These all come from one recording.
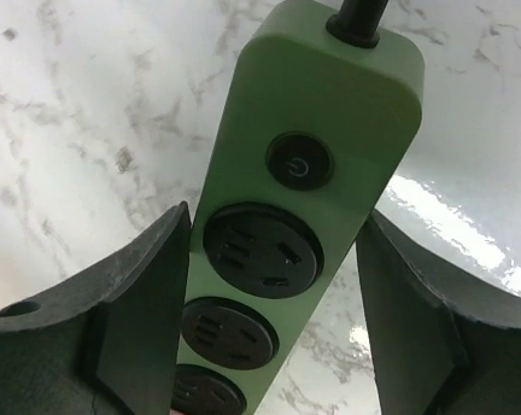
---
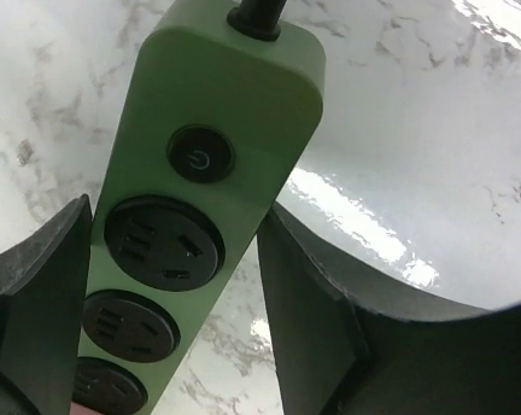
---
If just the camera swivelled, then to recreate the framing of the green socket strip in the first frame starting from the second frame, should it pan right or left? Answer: left
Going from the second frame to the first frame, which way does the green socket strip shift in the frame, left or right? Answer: right
